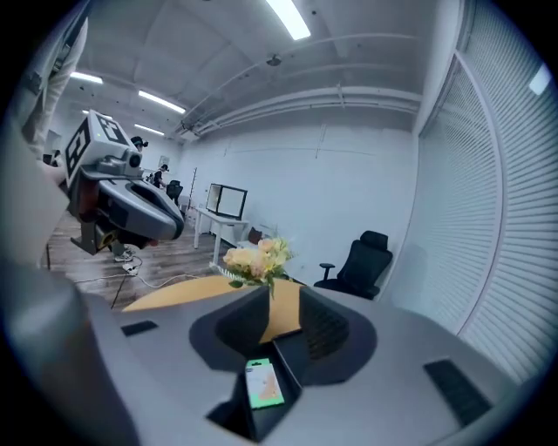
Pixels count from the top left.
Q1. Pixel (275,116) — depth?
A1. approx. 225 cm

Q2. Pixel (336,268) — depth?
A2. approx. 164 cm

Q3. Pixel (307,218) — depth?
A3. approx. 187 cm

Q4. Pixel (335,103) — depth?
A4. approx. 131 cm

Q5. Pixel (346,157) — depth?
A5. approx. 161 cm

